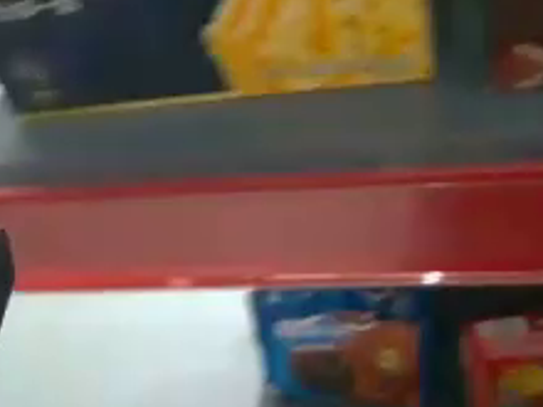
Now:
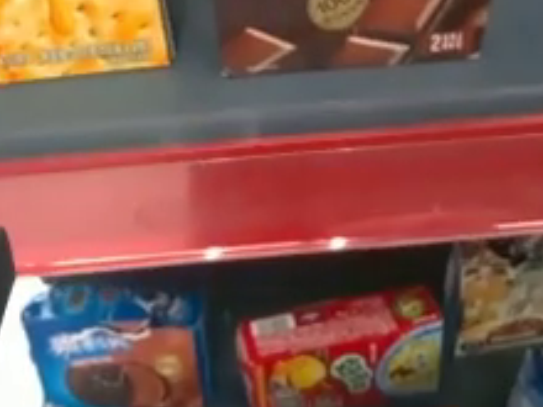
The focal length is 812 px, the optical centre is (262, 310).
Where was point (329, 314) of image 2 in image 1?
out of view
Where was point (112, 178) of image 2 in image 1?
[363, 197]
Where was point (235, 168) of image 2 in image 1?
[493, 193]
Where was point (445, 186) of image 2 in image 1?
out of view
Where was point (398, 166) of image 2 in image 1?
out of view
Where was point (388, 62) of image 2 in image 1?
out of view
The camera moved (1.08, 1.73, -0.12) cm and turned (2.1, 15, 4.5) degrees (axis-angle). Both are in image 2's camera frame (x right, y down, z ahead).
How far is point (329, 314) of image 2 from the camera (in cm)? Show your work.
Same point in image 1: out of view, so can't triangulate
Depth by eye: about 62.5 cm
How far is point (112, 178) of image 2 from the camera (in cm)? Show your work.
Same point in image 1: (363, 197)
Lens distortion: small
With the camera's turn undone = (363, 197) rotated by (-2.1, -15, -4.5) degrees = (141, 228)
Disparity in y = 228 - 178 = 50 px
Pixels from centre = 228 - 310 = -82 px
Depth = (focal length * move down - pixels from centre * move ahead) / disparity = (812 * 1.73 - (-82) * (-0.12)) / 50 = (1404.76 - 9.84) / 50 = 1394.92 / 50 = 27.9 cm
